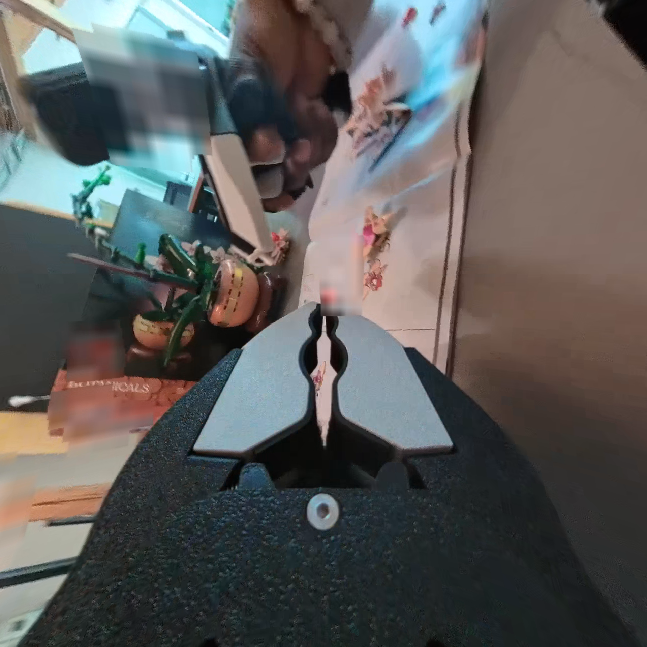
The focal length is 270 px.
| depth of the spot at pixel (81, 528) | 2227 mm |
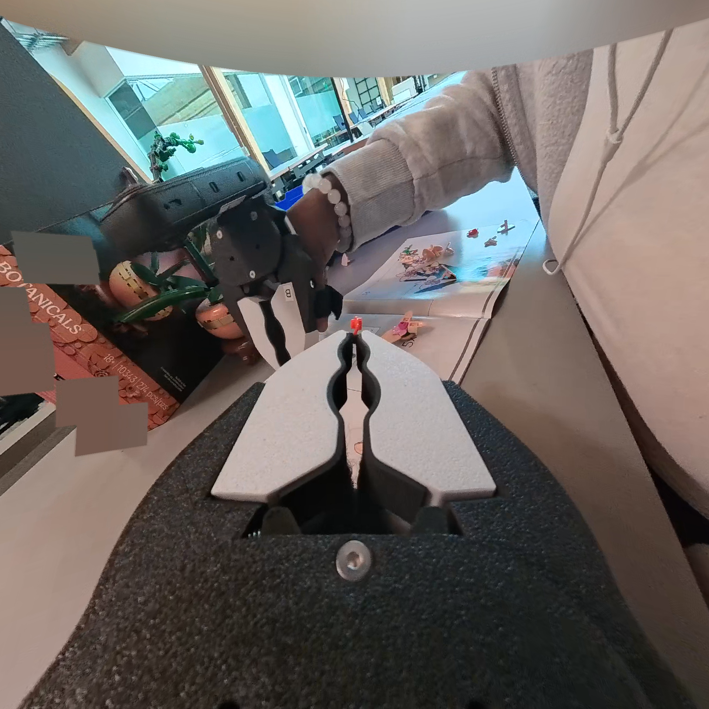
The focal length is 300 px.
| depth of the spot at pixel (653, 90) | 117 mm |
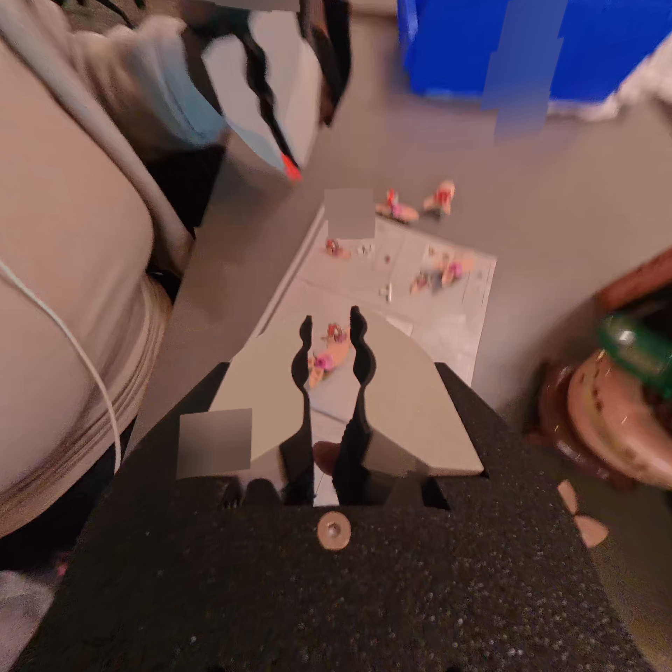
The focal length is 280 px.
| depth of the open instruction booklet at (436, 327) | 242 mm |
